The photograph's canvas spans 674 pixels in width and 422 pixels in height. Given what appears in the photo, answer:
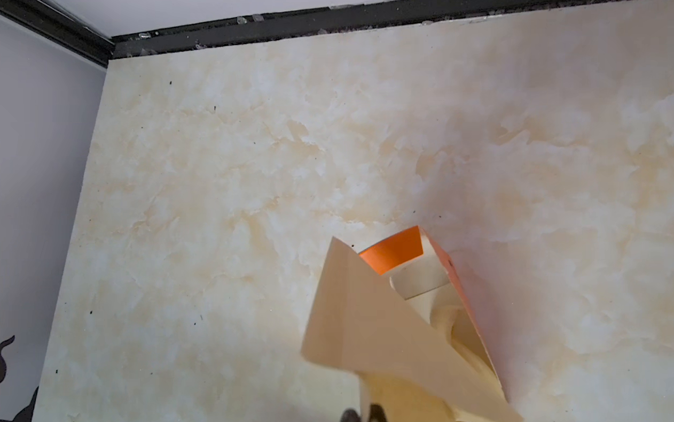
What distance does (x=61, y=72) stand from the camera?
543mm

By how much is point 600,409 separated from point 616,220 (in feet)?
0.372

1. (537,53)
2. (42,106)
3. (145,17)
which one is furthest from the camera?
(42,106)

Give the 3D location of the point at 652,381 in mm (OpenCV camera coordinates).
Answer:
(192, 97, 202)

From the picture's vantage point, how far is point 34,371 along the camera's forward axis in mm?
550

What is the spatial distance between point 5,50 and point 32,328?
35.2cm

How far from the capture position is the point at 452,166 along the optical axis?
0.920ft

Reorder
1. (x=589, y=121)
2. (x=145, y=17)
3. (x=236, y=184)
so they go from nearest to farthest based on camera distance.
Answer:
1. (x=589, y=121)
2. (x=236, y=184)
3. (x=145, y=17)

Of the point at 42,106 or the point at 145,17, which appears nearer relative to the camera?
the point at 145,17

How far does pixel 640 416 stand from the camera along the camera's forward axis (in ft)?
0.662

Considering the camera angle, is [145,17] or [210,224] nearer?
[210,224]

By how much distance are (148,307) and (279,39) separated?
316 mm

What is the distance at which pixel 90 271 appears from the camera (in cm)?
47.9

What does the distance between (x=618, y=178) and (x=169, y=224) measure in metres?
0.426

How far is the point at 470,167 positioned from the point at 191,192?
299mm

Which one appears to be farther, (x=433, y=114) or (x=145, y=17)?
(x=145, y=17)

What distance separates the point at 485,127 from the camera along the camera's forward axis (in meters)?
0.274

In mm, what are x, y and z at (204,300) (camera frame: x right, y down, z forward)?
(-136, 88, 382)

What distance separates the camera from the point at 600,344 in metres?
0.217

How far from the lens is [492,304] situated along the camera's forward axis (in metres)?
0.251

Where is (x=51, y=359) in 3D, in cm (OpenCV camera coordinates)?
(-36.7, 18.1, 48.9)

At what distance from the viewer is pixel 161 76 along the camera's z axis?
0.472 meters

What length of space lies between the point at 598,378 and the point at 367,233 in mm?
186
